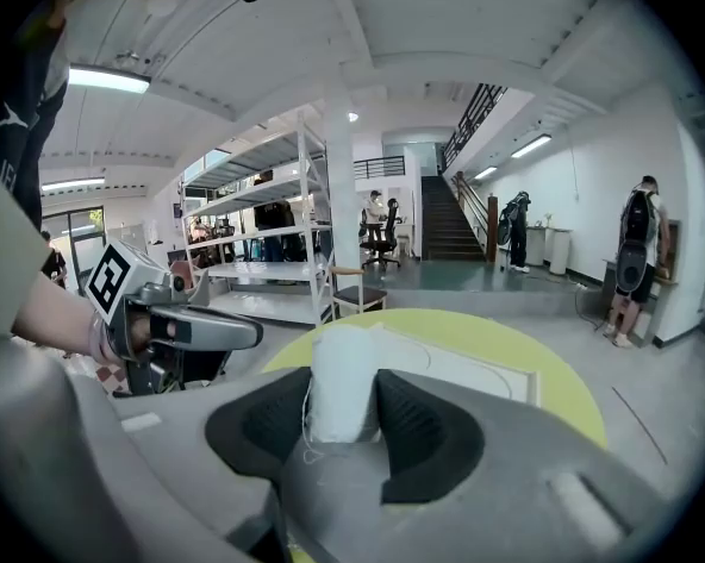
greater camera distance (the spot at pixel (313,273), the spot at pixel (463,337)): The spot at pixel (313,273).
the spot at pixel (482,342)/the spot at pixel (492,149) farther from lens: The spot at pixel (492,149).
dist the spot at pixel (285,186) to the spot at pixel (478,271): 2.8 metres.
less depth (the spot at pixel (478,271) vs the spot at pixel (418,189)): The spot at pixel (478,271).
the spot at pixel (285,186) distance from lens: 1.5 metres.
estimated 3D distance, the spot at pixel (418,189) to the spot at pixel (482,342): 3.5 metres.
